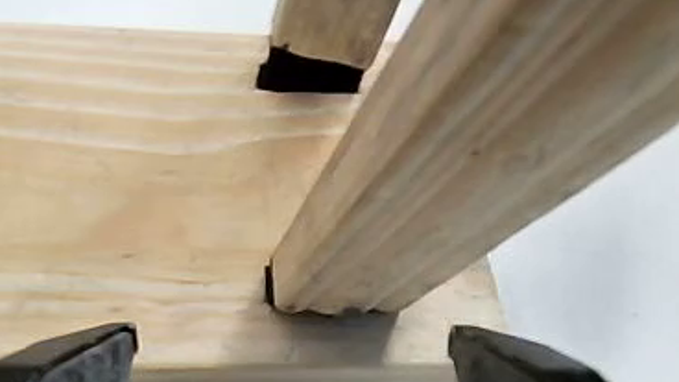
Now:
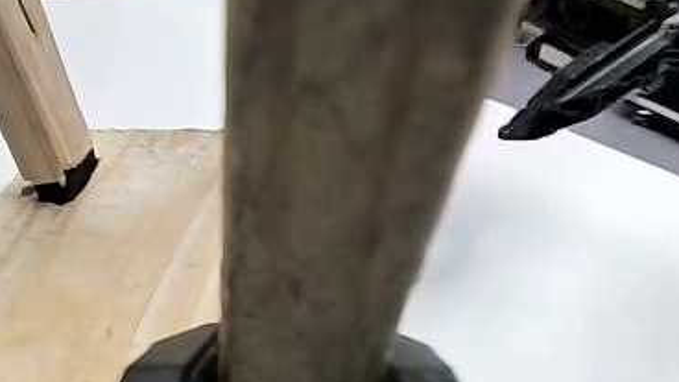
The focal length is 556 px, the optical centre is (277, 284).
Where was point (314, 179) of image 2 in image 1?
moved
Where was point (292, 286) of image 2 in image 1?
moved
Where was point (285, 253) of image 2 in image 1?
moved
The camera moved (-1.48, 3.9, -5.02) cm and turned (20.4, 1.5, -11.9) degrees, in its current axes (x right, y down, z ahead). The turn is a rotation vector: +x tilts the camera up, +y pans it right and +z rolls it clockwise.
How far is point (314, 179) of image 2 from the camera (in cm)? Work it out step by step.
Match in image 1: it moved, so can't triangulate
Depth by eye: about 5.5 cm
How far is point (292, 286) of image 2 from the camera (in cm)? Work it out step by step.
Match in image 1: it moved, so can't triangulate
Depth by eye: about 6.4 cm
